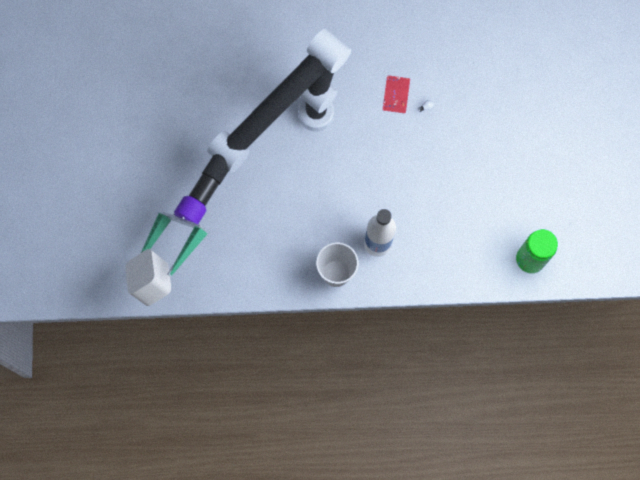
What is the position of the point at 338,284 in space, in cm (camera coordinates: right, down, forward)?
(3.9, 9.4, 253.1)

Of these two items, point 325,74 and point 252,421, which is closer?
point 325,74

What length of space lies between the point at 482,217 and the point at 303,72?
0.537 m

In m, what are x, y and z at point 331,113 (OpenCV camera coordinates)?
(0.026, -0.282, 2.663)

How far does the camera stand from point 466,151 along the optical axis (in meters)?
2.681

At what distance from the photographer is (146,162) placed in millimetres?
2668

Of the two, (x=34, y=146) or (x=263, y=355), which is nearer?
(x=34, y=146)

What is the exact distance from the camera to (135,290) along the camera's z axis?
2.448 m

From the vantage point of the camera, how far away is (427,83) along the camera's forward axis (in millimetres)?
2720

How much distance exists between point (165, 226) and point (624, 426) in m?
1.521

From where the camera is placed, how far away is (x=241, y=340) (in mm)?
3394

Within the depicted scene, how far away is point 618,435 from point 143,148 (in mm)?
1584

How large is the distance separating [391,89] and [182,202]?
56.0 cm

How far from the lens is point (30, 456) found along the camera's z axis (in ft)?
10.859

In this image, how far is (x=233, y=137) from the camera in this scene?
2.522 m

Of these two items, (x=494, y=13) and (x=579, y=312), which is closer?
(x=494, y=13)

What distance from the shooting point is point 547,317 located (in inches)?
134.56
